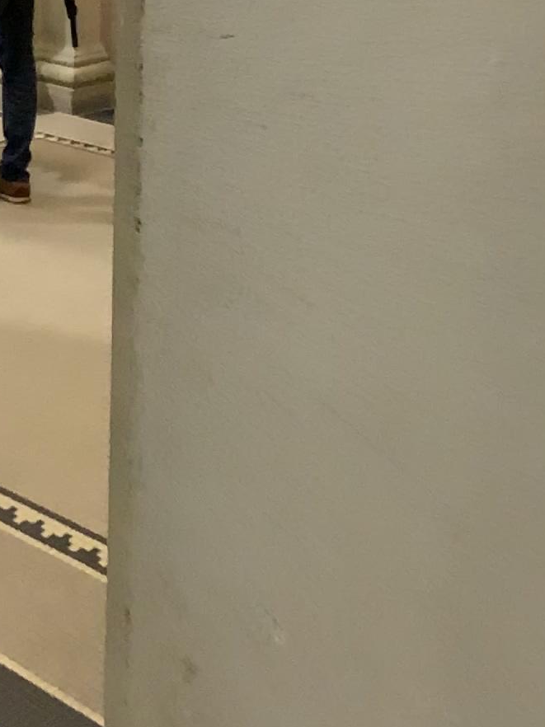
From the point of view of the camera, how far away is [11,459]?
9.65ft

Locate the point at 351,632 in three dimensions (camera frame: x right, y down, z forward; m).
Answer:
(0.04, 0.13, 0.67)

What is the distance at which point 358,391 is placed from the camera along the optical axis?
2.07 ft

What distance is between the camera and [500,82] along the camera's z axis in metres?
0.54

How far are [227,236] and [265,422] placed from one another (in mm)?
96

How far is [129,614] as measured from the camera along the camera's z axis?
0.76 m

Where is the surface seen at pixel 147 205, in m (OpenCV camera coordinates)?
(-0.07, -0.09, 0.72)

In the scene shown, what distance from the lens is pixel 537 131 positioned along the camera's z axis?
54 cm

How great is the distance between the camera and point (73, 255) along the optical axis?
13.9 ft

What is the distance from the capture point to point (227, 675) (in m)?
0.73

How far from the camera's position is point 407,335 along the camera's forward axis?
604mm

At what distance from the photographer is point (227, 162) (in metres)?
0.63

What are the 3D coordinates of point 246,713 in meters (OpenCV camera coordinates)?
(-0.01, 0.19, 0.74)
